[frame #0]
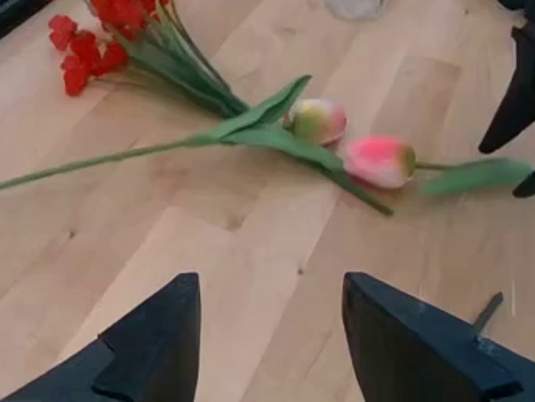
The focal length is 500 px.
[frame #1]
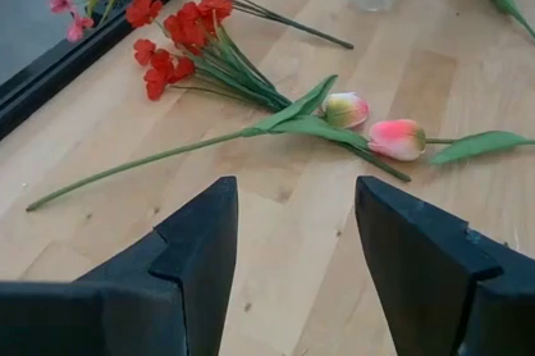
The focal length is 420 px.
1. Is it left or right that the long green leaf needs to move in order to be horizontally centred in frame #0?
left
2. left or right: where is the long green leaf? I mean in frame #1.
right
